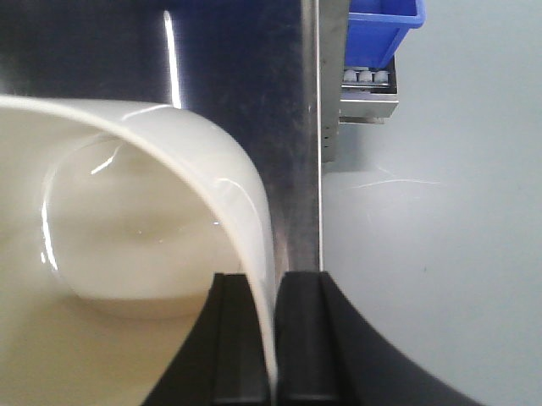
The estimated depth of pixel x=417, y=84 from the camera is 114.2 cm.
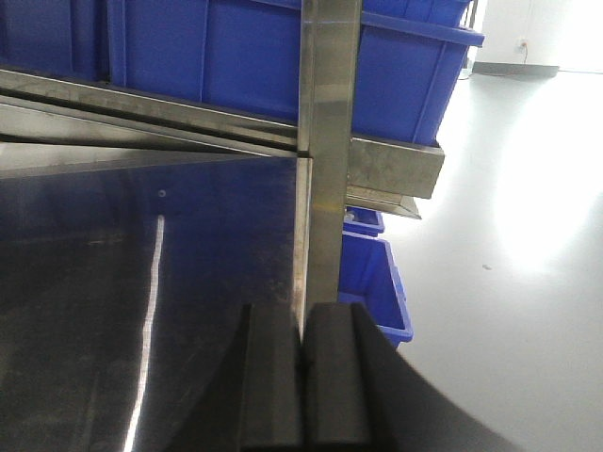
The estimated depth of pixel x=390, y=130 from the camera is 62.6 cm.
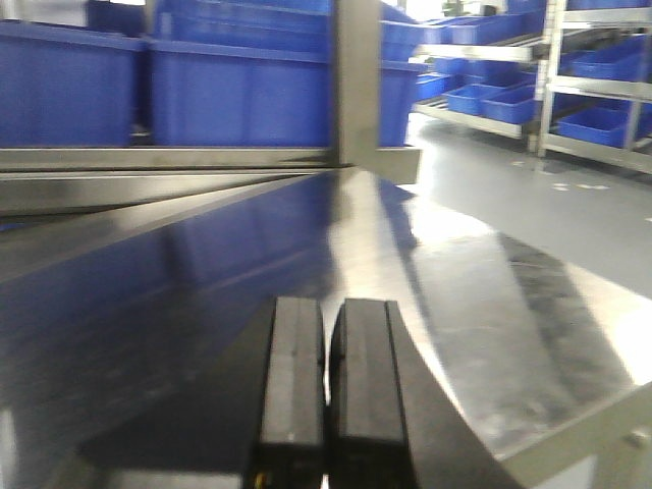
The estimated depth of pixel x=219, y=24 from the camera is 74.8 cm.
